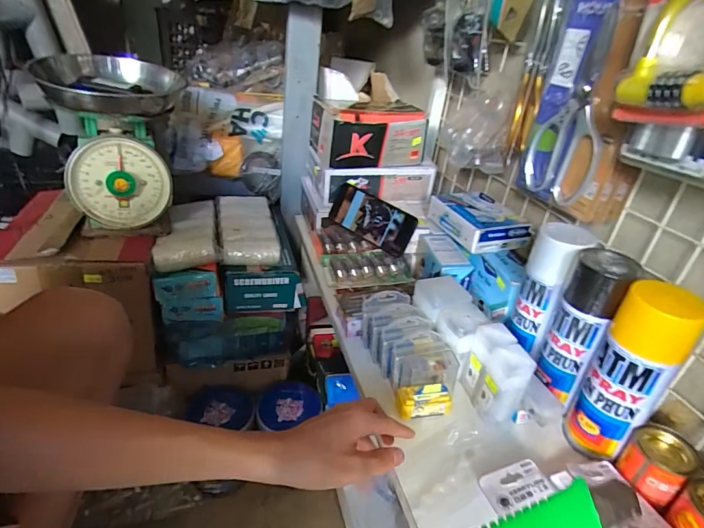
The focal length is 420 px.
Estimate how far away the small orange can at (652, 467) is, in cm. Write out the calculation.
Endpoints: (628, 439), (684, 485)
True size ≈ 7.2 cm
Apparent size = √((684 - 628)² + (485 - 439)²) = 72 px
Distance = focal length × true size / apparent size = 420 × 7.2 / 72 = 42.0 cm
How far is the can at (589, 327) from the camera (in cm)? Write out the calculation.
Endpoints: (620, 252), (545, 386)
True size ≈ 17.4 cm
Apparent size = √((620 - 545)² + (386 - 252)²) = 154 px
Distance = focal length × true size / apparent size = 420 × 17.4 / 154 = 47.5 cm
